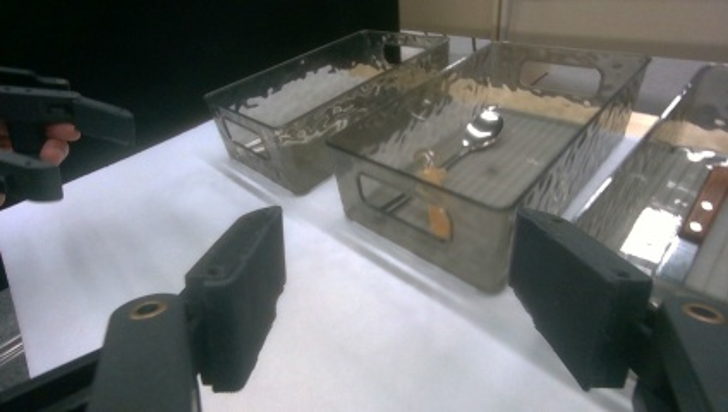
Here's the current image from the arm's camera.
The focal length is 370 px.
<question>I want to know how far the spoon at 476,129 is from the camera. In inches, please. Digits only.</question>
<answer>14.8</answer>
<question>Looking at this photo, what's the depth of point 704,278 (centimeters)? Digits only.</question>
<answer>23.5</answer>
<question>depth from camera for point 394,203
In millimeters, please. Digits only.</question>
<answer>308</answer>
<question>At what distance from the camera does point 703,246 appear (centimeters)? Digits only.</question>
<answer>25.4</answer>
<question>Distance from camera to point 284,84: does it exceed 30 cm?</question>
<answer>yes</answer>
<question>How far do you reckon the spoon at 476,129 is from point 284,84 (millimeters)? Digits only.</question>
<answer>251</answer>
